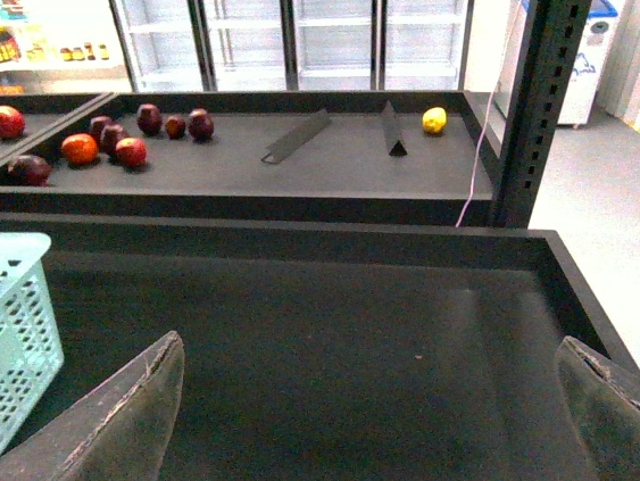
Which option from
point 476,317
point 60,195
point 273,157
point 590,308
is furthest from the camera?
point 273,157

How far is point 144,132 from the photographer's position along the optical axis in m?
1.438

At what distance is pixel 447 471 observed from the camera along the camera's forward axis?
1.601 feet

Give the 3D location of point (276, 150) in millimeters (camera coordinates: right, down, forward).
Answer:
(-119, -247, 1257)

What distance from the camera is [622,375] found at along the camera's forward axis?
0.081 metres

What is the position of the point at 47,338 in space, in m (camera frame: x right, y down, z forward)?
(-0.345, 0.124, 0.575)

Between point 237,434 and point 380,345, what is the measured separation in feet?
0.767

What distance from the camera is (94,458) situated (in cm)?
6.8

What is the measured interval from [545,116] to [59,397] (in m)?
0.771

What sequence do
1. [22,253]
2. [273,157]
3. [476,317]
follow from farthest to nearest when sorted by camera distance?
[273,157] → [476,317] → [22,253]

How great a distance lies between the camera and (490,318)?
690 mm

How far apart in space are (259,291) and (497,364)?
0.388 meters

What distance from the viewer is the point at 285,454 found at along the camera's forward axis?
0.513 meters

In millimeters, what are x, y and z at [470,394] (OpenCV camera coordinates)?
(194, 198, 573)

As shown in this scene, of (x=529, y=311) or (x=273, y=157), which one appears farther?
(x=273, y=157)

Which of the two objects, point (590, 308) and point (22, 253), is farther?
point (590, 308)

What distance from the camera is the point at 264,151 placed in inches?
50.28

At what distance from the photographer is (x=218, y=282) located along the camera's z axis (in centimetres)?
79.1

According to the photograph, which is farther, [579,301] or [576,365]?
[579,301]

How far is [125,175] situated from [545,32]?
0.992 metres

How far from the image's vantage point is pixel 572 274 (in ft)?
2.164

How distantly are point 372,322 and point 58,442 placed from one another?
25.30 inches

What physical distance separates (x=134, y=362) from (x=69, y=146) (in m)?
1.354
